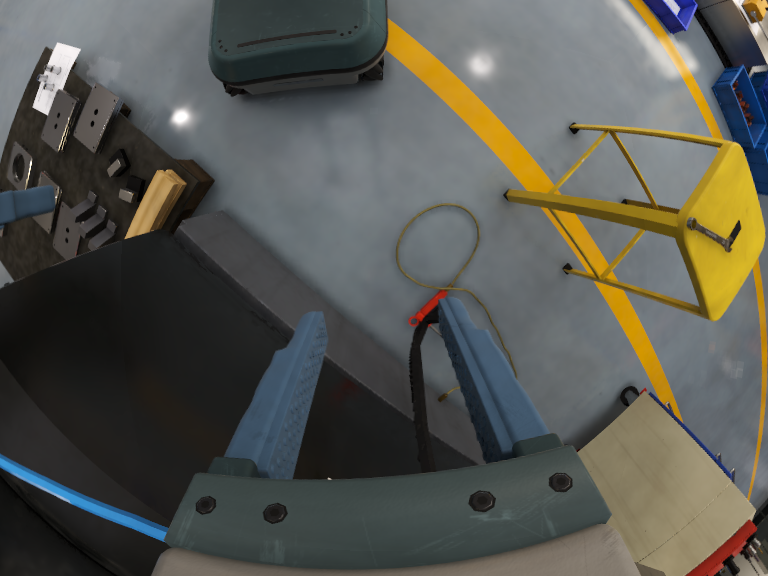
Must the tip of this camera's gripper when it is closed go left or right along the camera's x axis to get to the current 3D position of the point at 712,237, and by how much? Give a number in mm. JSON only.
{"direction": "right", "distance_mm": 564}

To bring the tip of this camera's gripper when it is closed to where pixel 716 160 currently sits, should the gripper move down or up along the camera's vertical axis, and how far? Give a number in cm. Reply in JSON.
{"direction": "up", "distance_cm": 24.2}

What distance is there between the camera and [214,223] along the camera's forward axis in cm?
86.1

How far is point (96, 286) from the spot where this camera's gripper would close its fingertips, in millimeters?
514

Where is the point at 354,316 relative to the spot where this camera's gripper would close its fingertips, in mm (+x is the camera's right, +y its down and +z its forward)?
(-97, 79, 943)

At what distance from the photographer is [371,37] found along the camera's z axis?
63.9 centimetres

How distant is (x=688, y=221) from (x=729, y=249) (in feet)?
0.530

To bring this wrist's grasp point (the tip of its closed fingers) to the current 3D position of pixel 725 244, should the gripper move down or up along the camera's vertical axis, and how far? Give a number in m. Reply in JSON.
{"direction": "up", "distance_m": 0.095}

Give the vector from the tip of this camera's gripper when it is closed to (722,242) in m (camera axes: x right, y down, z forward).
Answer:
(0.605, -0.097, 0.208)

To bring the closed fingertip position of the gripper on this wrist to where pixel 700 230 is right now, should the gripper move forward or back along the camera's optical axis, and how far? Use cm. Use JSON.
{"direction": "forward", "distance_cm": 20.1}

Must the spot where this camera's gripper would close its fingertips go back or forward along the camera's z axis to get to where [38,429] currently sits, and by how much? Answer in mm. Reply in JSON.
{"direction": "forward", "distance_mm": 37}

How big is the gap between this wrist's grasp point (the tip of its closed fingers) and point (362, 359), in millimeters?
810

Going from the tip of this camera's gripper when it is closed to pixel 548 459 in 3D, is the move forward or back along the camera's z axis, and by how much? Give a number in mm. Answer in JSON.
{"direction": "back", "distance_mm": 114}

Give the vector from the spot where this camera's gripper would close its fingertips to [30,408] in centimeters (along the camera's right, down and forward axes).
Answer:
(-39.3, 11.8, 3.7)

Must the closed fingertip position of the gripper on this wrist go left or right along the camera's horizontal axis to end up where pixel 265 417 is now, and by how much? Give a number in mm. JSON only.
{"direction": "left", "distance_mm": 34}

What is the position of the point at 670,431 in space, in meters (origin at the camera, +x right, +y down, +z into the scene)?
(1.135, 0.568, 0.897)

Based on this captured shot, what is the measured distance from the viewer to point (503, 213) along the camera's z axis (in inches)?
39.76

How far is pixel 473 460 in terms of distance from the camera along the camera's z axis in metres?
0.957
